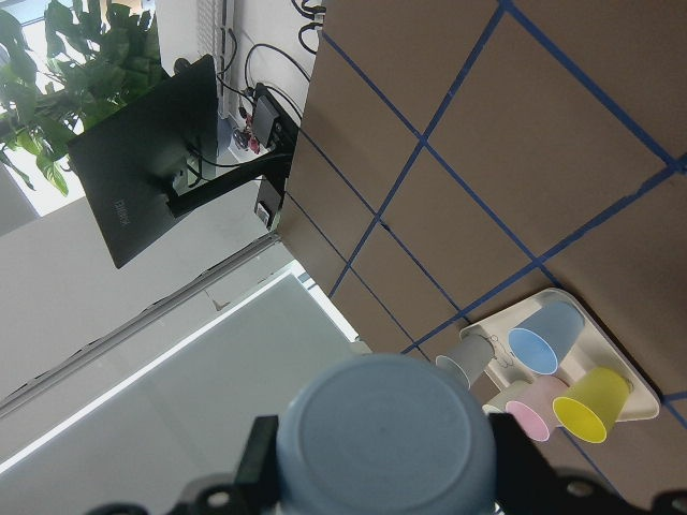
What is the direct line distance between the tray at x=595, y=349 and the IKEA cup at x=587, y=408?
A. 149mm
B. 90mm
B. 90mm
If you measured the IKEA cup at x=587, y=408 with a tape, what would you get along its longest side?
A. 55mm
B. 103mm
B. 103mm
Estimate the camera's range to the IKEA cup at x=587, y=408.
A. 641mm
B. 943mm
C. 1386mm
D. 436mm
A. 641mm
